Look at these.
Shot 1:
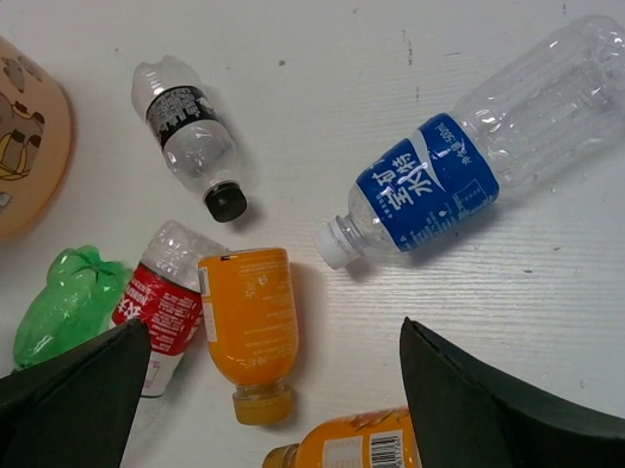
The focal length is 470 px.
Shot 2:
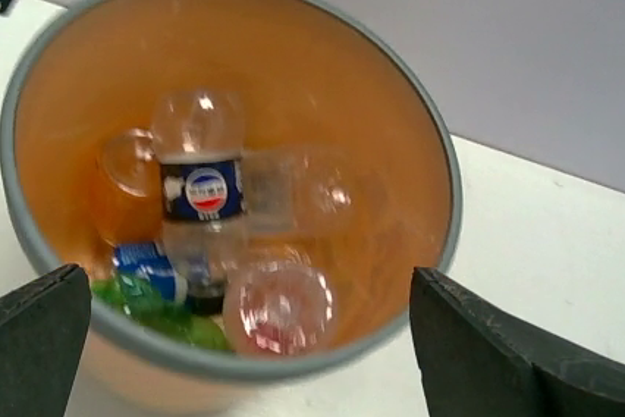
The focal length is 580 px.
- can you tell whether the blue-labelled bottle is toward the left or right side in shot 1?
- right
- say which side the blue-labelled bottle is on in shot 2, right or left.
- left
